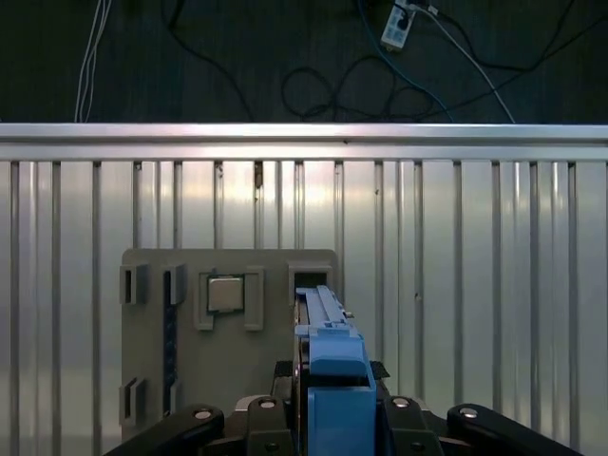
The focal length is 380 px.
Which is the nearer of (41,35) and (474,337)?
(474,337)

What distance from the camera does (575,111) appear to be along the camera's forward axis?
4.096ft

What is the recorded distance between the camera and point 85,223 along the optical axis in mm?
368

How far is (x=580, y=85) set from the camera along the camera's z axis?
125.0 centimetres

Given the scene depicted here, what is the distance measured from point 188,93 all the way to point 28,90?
1.720 ft

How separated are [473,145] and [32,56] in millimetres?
1426

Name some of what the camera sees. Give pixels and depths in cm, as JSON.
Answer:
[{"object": "slatted metal table", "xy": [456, 246], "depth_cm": 38.0}]

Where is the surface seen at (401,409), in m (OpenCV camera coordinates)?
(0.029, 0.052, 0.110)

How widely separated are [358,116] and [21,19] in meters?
1.142

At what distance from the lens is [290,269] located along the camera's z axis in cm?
33.6

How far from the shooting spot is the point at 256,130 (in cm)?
37.4

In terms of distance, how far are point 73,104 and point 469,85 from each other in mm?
1299

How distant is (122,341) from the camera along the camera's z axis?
35.9 cm

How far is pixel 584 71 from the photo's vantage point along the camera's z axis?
4.102ft

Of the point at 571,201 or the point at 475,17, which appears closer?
the point at 571,201

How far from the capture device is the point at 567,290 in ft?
1.245

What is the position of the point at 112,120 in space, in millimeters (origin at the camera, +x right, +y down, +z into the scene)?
(-614, -367, 1207)

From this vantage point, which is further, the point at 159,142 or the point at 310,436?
the point at 159,142
